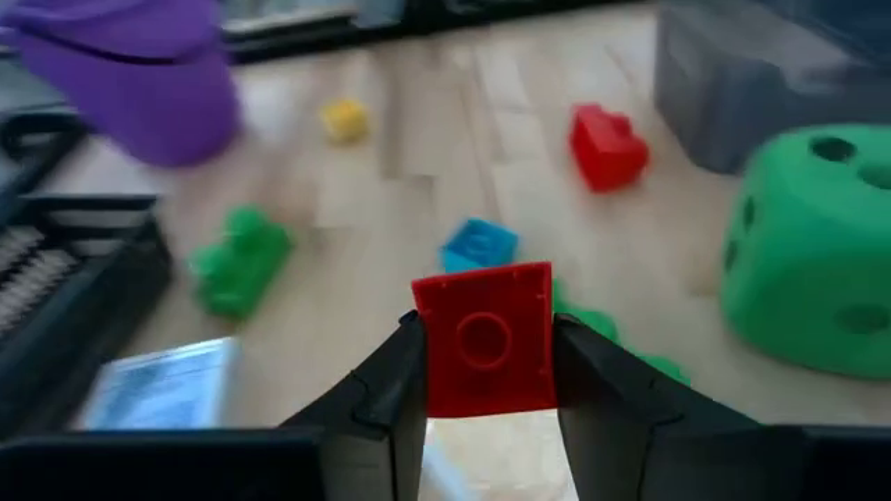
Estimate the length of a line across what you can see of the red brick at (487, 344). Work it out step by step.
Actual size ≈ 3.1 cm
Edges: (480, 268), (494, 414)
Size in pixels = sqrt((494 - 480)^2 + (414 - 268)^2) = 147 px
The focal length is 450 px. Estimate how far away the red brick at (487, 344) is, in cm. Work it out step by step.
Depth = focal length * actual size / size in pixels = 450 * 3.1 / 147 = 9.5 cm
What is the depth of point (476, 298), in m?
0.095
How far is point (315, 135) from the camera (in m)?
0.406
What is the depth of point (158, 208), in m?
0.273
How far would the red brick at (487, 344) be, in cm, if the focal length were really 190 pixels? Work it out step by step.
Depth = focal length * actual size / size in pixels = 190 * 3.1 / 147 = 4.0 cm
